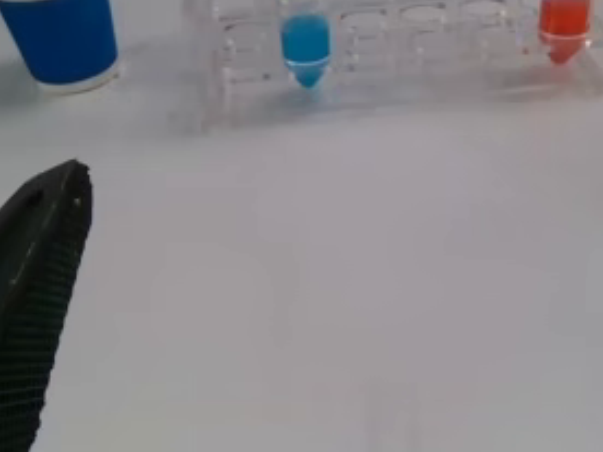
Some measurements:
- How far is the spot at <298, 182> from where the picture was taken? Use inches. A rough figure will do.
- Maybe 15 in.
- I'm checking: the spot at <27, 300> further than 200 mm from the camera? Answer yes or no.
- No
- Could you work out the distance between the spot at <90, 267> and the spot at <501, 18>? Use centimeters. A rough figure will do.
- roughly 25 cm
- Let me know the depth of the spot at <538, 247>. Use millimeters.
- That's 317 mm.
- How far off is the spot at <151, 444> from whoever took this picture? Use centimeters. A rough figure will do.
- It's about 26 cm away.
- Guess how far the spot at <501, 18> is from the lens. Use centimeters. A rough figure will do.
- I'd say 39 cm.
